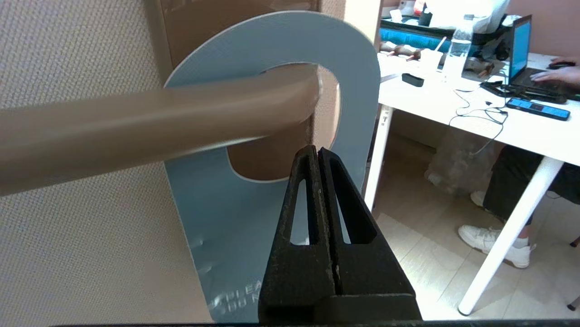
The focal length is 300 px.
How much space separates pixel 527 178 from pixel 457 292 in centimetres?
51.2

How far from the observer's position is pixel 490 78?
1072mm

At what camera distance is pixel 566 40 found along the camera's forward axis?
1.442 metres

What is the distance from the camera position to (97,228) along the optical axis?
0.149 metres

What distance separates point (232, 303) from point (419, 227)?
1.478 m

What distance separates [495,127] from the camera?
0.760 m

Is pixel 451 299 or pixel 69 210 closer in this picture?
pixel 69 210

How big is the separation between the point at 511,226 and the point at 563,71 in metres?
0.545

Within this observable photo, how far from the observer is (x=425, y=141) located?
2108mm

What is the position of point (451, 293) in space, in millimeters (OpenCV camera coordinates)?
(649, 482, 1173)

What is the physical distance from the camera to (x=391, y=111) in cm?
100.2

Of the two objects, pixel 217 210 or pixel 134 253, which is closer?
pixel 217 210

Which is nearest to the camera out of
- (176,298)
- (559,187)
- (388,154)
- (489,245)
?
(176,298)

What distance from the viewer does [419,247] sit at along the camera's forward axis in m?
1.359

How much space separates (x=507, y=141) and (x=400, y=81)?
1.377 feet

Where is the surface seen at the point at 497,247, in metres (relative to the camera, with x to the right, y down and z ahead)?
(0.650, 0.230, 0.909)

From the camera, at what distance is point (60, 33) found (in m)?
0.108

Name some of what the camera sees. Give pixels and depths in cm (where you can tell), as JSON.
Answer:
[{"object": "door handle", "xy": [150, 118]}, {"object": "hanging blue sign", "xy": [226, 199], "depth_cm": 12.6}]
